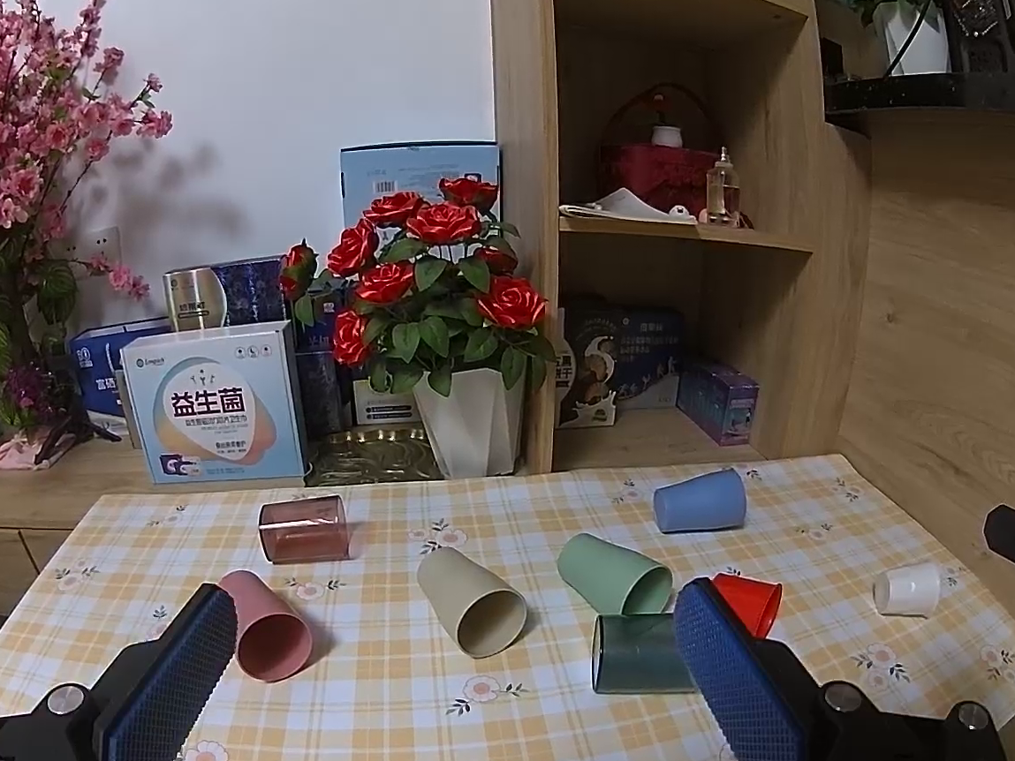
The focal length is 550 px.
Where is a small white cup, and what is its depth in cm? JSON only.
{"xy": [907, 589], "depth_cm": 40.7}
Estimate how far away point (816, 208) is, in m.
0.625
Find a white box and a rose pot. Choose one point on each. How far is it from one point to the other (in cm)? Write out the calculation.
White box: pixel (216, 417), depth ≈ 78.1 cm
Rose pot: pixel (470, 424), depth ≈ 73.8 cm
Offset across the image ≈ 38.5 cm
Depth offset = 78.1 - 73.8 = 4.3 cm
Straight-line distance = √(offset across the image² + depth offset²) = √(38.5² + 4.3²) = 38.7 cm
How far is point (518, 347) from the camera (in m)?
0.660
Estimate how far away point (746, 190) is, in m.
0.791
